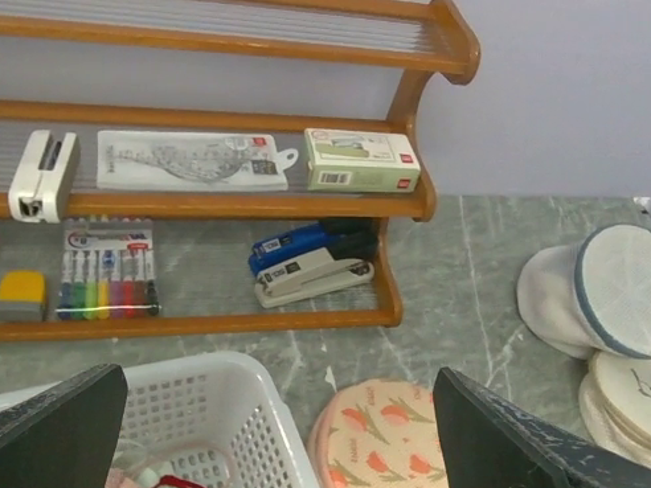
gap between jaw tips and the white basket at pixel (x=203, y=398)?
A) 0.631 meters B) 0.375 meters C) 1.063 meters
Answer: B)
